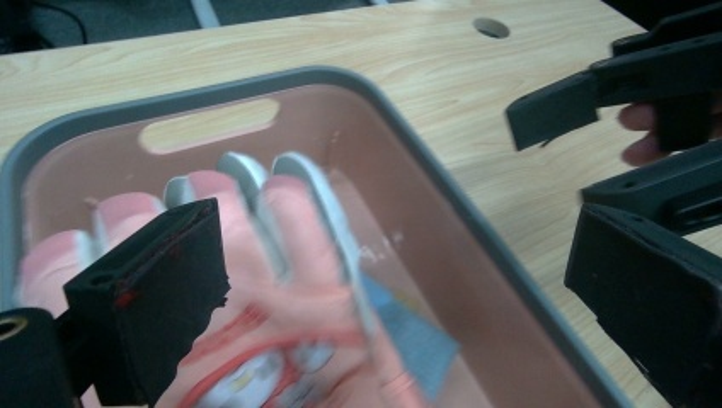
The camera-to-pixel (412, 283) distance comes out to 24.5cm.
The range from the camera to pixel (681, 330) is 6.2cm.
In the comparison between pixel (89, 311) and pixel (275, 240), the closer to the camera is pixel (89, 311).
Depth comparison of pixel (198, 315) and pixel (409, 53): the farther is pixel (409, 53).
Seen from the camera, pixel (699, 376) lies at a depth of 6.0cm.
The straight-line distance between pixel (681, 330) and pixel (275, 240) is 11.9cm.
